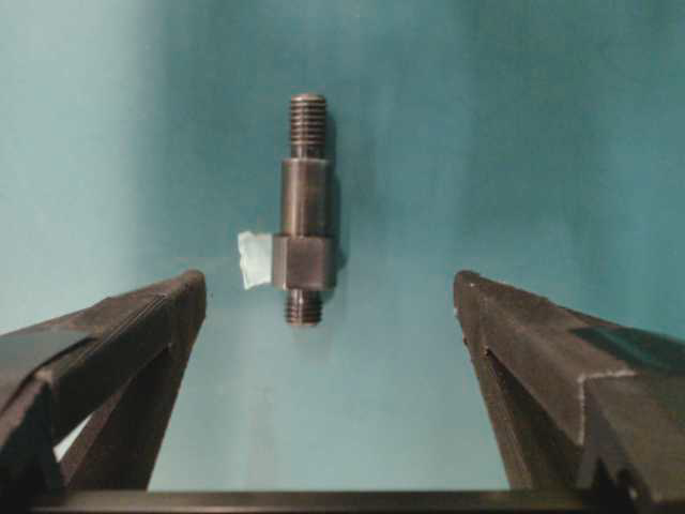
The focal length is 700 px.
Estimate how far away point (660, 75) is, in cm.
20.7
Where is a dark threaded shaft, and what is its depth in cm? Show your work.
Position in the image: (303, 304)
Opposite edges: (286, 306), (321, 310)
Apparent size = sqrt((321 - 286)**2 + (310 - 306)**2) = 35 px
Actual size ~ 1.0 cm
Depth = focal length * actual size / apparent size = 700 * 1.0 / 35 = 20.0 cm
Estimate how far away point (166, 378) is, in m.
0.132
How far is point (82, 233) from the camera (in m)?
0.204
